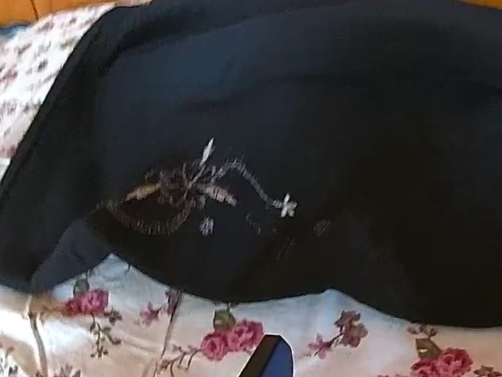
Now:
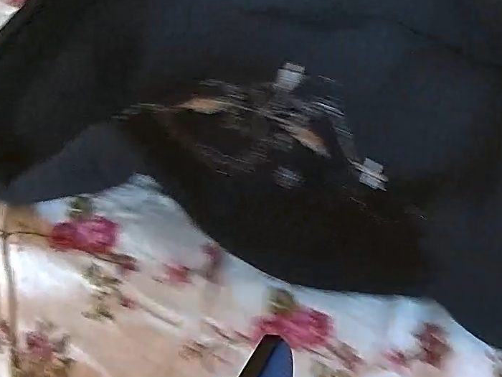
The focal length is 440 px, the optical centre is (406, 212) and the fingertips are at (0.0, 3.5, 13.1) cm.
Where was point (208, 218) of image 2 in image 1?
[160, 272]
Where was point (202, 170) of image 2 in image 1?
[148, 238]
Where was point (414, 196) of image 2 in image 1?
[323, 212]
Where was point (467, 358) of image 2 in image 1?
[384, 335]
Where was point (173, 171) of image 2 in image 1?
[127, 245]
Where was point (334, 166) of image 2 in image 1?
[244, 208]
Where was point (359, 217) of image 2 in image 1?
[274, 241]
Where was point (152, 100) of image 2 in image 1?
[109, 197]
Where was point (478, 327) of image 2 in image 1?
[397, 307]
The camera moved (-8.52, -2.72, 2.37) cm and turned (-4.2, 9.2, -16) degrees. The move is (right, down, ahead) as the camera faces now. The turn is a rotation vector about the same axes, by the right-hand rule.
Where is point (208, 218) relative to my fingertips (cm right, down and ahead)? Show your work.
In image 1: (160, 272)
Lens distortion: too large to triangulate
Estimated depth ≈ 15.1 cm
Right of the camera ≈ -7.4 cm
Down from the camera ≈ 0.2 cm
Offset = (right, down, depth) − fingertips = (-7.4, 0.2, 15.1) − (0.0, 3.5, 13.1) = (-7.4, -3.3, 2.0) cm
Between the fingers? no
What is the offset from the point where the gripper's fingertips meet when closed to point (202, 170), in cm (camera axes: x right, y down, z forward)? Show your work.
In image 1: (148, 238)
Lens distortion: too large to triangulate
Estimated depth ≈ 15.1 cm
Right of the camera ≈ -7.6 cm
Down from the camera ≈ -1.6 cm
Offset = (right, down, depth) − fingertips = (-7.6, -1.6, 15.1) − (0.0, 3.5, 13.1) = (-7.6, -5.1, 2.0) cm
Between the fingers? no
